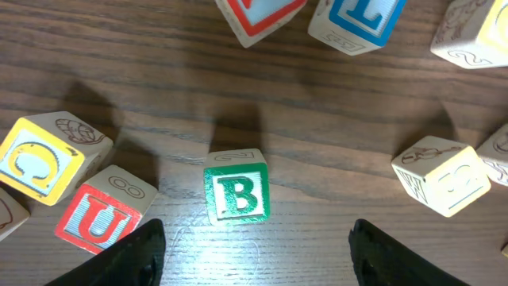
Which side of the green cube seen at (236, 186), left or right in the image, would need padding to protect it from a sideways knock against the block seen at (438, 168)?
right
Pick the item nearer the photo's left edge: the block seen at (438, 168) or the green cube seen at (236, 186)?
the green cube
